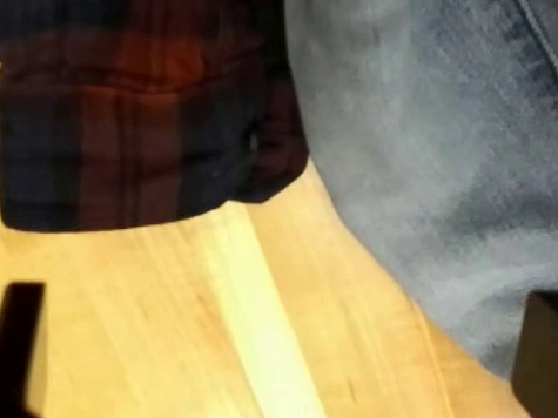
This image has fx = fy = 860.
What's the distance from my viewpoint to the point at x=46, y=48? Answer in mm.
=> 296 millimetres
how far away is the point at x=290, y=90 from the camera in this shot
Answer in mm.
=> 319 millimetres
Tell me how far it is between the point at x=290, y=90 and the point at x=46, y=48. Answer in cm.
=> 8.9 centimetres
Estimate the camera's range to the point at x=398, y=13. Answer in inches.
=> 9.5 inches
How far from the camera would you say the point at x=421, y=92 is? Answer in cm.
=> 28.7 centimetres
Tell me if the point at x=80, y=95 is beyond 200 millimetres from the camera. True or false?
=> True
